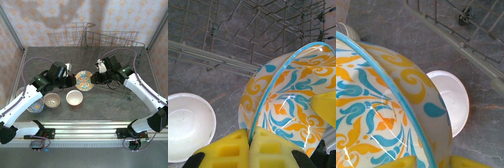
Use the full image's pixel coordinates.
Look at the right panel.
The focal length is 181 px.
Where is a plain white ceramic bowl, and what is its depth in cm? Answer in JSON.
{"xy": [456, 102], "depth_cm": 33.3}
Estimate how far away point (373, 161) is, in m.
0.142
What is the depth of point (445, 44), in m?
0.359
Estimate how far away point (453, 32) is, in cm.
34.7
